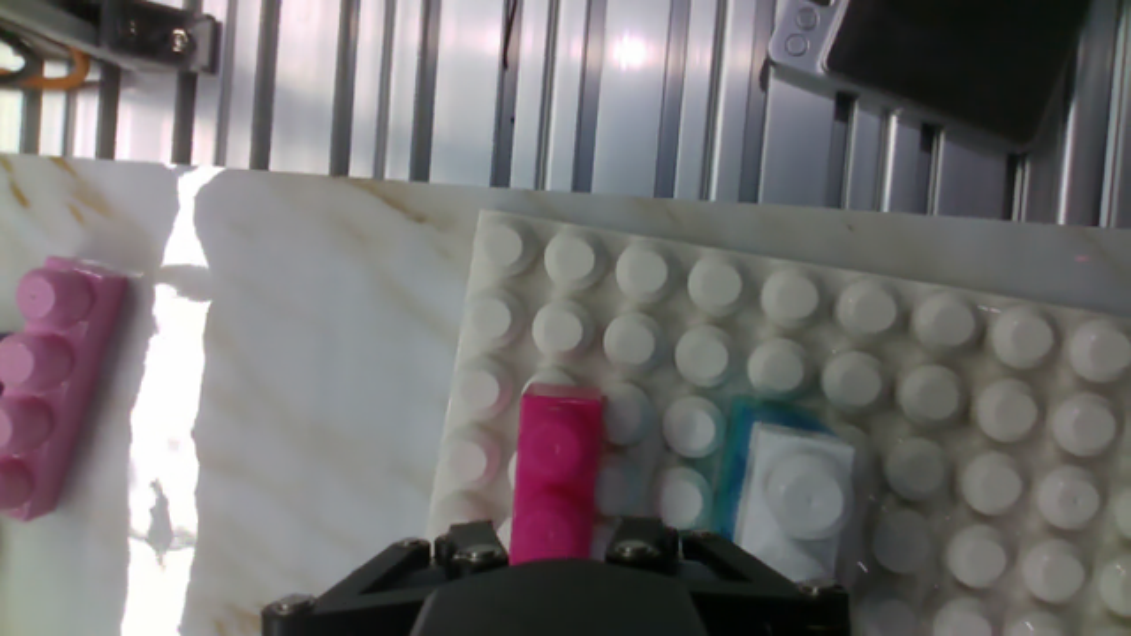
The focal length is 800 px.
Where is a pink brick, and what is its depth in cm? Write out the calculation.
Pixel: (559, 414)
Edge pixels: (517, 472), (595, 478)
Apparent size = √((595 - 517)² + (478 - 472)²) = 78 px
True size ≈ 2.9 cm
Distance from the camera = focal length · true size / apparent size = 800 · 2.9 / 78 = 29.7 cm
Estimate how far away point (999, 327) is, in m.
0.336
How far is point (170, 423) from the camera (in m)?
0.399
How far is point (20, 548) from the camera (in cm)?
40.7
